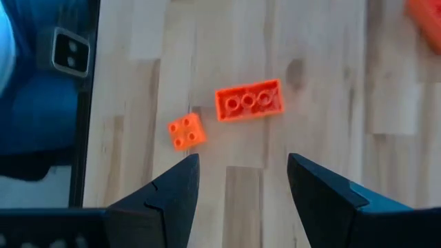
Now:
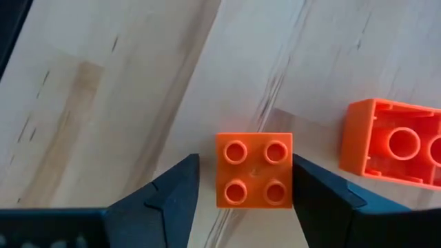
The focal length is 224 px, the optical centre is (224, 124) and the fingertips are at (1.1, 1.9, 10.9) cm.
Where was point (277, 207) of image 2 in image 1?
[195, 141]
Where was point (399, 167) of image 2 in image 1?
[234, 112]
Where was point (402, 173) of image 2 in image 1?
[234, 114]
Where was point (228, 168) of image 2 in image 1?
[173, 134]
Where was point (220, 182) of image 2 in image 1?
[172, 141]
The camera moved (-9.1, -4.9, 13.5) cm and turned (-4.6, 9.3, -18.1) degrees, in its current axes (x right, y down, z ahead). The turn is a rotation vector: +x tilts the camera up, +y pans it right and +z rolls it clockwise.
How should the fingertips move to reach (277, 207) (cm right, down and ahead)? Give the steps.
Same point in image 1: (195, 141)
Lens distortion: small
Without the rotation = (195, 141) rotated by (4.6, -9.3, 18.1) degrees = (156, 107)
Disparity in x = 156 − 277 = -121 px
Pixels from centre = 156 − 224 = -68 px
Depth = (focal length × move right − pixels from centre × move ahead) ÷ disparity = (224 × (-9.1) − (-68) × 13.5) ÷ (-121) = (-2038.4 − (-918)) ÷ (-121) = -1120.4 ÷ (-121) = 9.3 cm
Right of the camera = (x − centre x) × depth ÷ focal length = (277 − 224) × 9.3 ÷ 224 = 2.2 cm
Down from the camera = (y − centre y) × depth ÷ focal length = (207 − 124) × 9.3 ÷ 224 = 3.4 cm
From the fingertips = (right, down, depth) − fingertips = (2.2, 3.4, 9.3) − (1.1, 1.9, 10.9) = (1.1, 1.5, -1.6) cm
Would the fingertips close on that exact spot? yes
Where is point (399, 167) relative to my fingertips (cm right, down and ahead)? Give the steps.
Same point in image 1: (234, 112)
Lens distortion: small
Without the rotation = (234, 112) rotated by (4.6, -9.3, 18.1) degrees = (204, 92)
Disparity in x = 204 − 399 = -195 px
Pixels from centre = 204 − 224 = -20 px
Depth = (focal length × move right − pixels from centre × move ahead) ÷ disparity = (224 × (-9.1) − (-20) × 13.5) ÷ (-195) = (-2038.4 − (-270)) ÷ (-195) = -1768.4 ÷ (-195) = 9.1 cm
Right of the camera = (x − centre x) × depth ÷ focal length = (399 − 224) × 9.1 ÷ 224 = 7.1 cm
Down from the camera = (y − centre y) × depth ÷ focal length = (167 − 124) × 9.1 ÷ 224 = 1.7 cm
From the fingertips = (right, down, depth) − fingertips = (7.1, 1.7, 9.1) − (1.1, 1.9, 10.9) = (6.0, -0.2, -1.8) cm
Would the fingertips close on that exact spot? no
